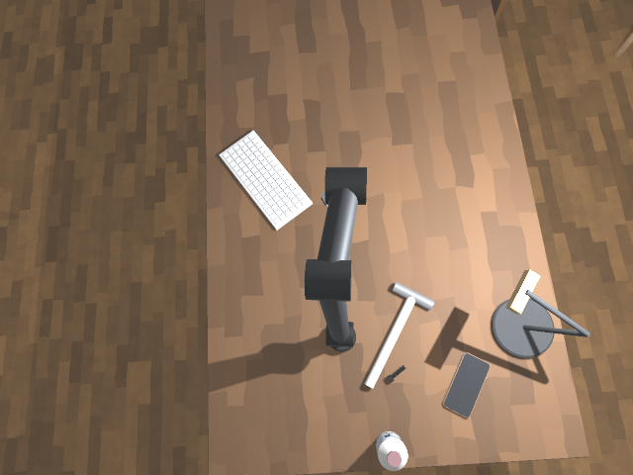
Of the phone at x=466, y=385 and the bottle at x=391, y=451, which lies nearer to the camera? Looking at the phone at x=466, y=385 and the bottle at x=391, y=451, what sits nearer the lens is the bottle.
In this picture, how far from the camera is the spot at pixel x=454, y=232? Measured from the camera, the spot at pixel x=454, y=232 is 1256 millimetres away.
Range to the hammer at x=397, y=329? The hammer at x=397, y=329 lies at roughly 1176 millimetres from the camera.
